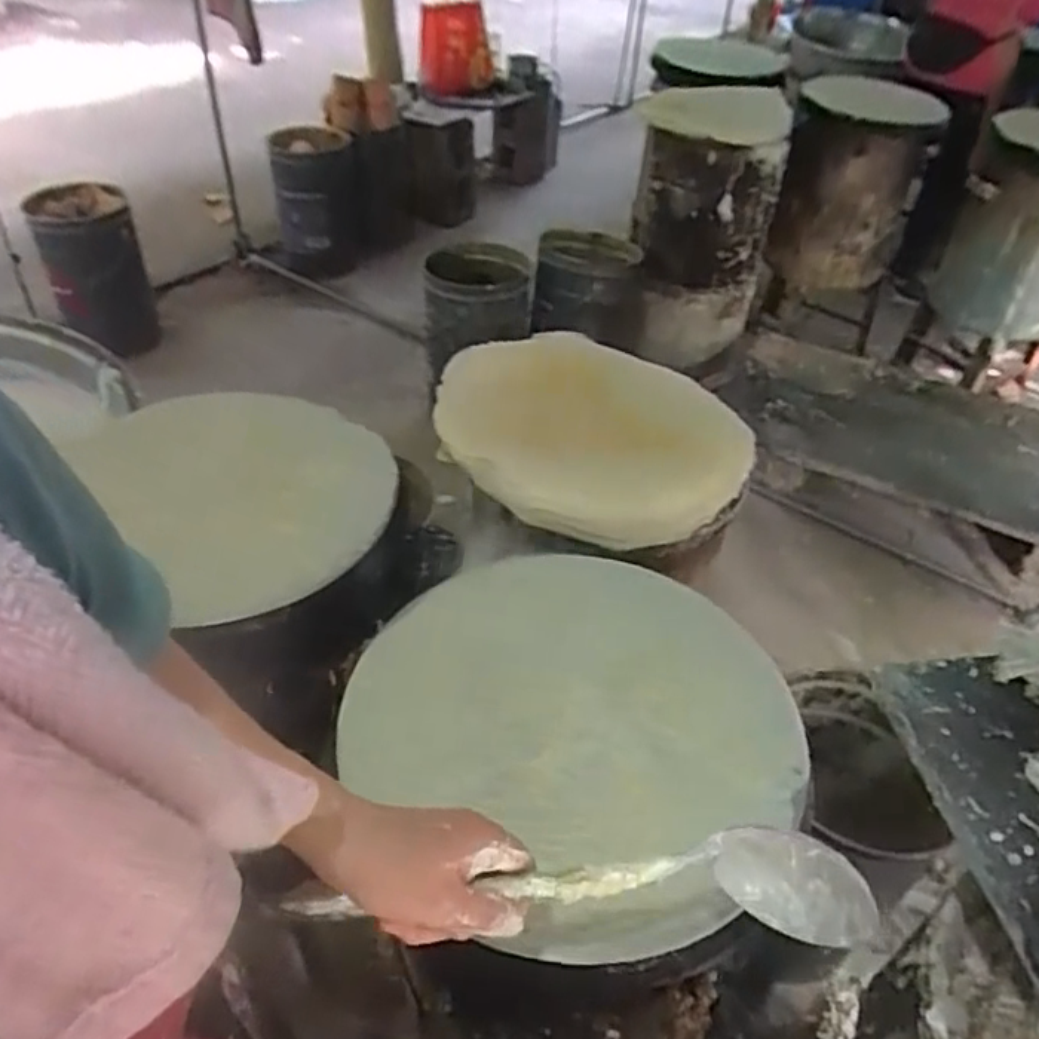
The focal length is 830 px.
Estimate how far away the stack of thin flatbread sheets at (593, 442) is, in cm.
106.4
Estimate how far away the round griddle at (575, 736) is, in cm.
72.2
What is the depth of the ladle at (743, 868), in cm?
47.3
